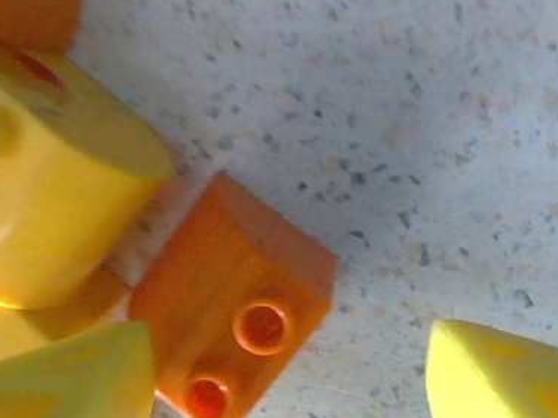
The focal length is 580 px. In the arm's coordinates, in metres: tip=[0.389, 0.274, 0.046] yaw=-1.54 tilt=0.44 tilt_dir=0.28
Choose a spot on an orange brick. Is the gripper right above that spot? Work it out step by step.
Orange brick: pixel (234, 295)
Going straight down, the gripper lands at: (289, 350)
Gap right in the image ≈ -0.010 m
Gap up in the image ≈ 0.007 m
Image right, in the arm's axes = (cos(yaw), sin(yaw)) = (cos(-1.54), sin(-1.54)) = (0.031, -1.000)
Image up, in the arm's axes = (-sin(yaw), cos(yaw)) = (1.000, 0.031)
Move = gap right · image right + gap up · image up = -0.010 · (0.031, -1.000) + 0.007 · (1.000, 0.031) = (0.007, 0.010) m
Goal = tip + move = (0.389, 0.274) + (0.007, 0.010) = (0.396, 0.284) m
Length of the move = √(0.007² + 0.010²) = 0.012 m
Lined up (within 0.02 m)? 0.012 < 0.02, so yes
